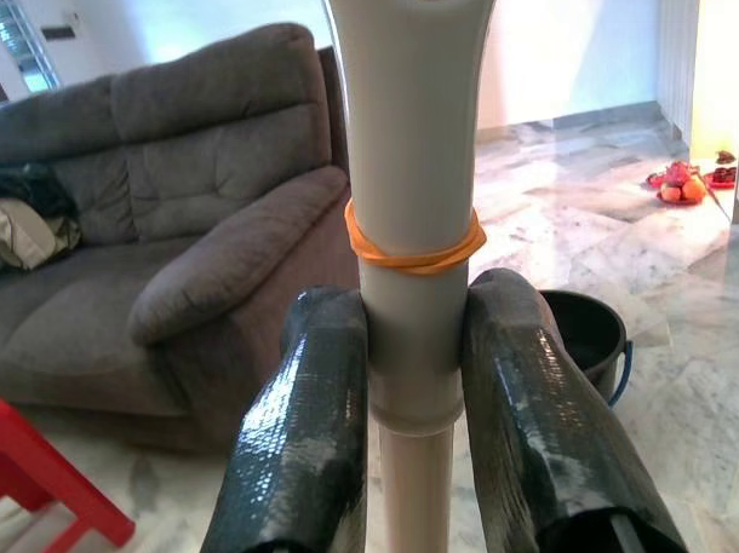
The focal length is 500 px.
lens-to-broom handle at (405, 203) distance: 0.075 m.
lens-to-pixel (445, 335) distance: 0.091 m.
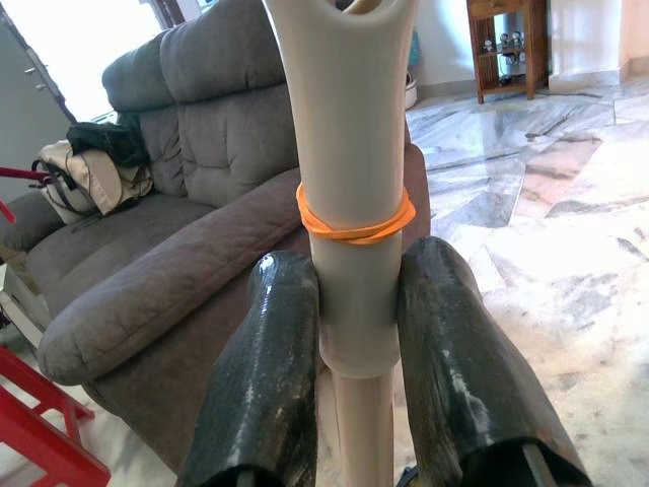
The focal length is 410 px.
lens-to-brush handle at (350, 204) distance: 0.078 m.
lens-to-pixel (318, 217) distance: 0.084 m.
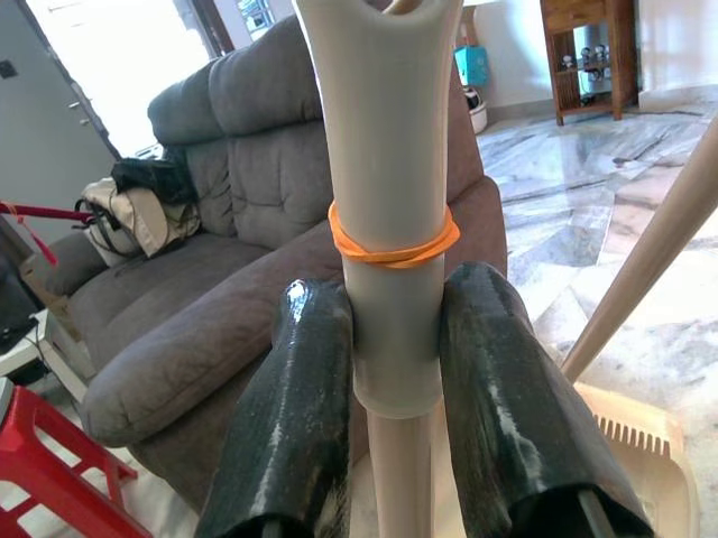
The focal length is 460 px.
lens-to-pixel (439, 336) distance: 0.095 m.
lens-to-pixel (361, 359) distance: 0.101 m.
